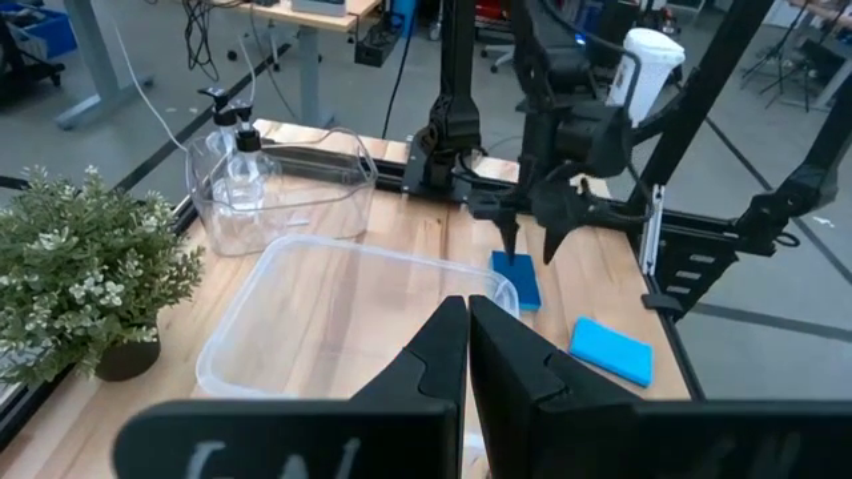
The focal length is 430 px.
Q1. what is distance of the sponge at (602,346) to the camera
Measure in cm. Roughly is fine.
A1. Estimated at 57cm.

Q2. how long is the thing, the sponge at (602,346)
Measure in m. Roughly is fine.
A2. About 0.11m.

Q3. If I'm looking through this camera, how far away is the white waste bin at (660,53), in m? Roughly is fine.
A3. The white waste bin at (660,53) sits about 2.88m away.

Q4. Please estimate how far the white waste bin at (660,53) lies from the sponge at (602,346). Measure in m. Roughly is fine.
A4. roughly 3.02m

